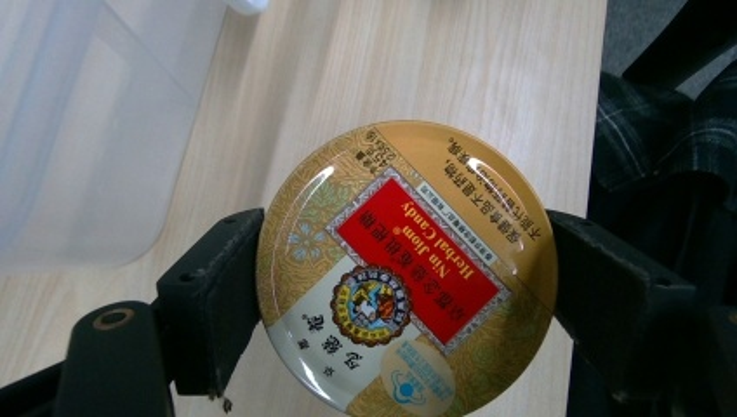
How far back from the lens is the surface at 176,252?
[A] 4.5 in [B] 2.7 in [C] 7.6 in [D] 1.6 in
C
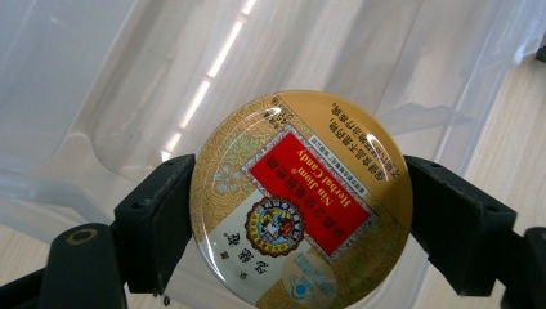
How far back from the lens is the round gold candy tin at 299,201?
[A] 2.0 in [B] 3.2 in [C] 5.4 in [D] 1.2 in
B
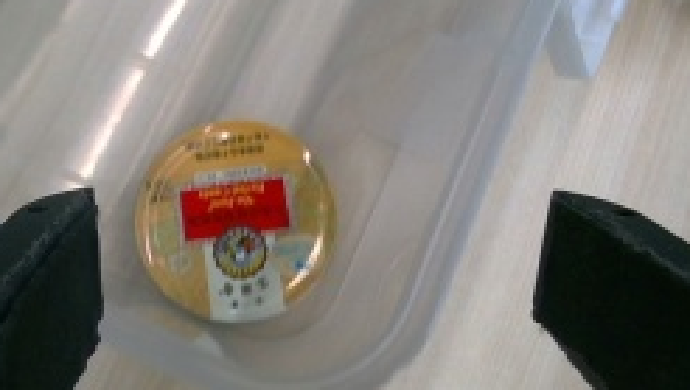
How far back from the lens is the surface at 576,74?
[A] 19.0 in [B] 5.3 in [C] 12.5 in [D] 8.2 in
D
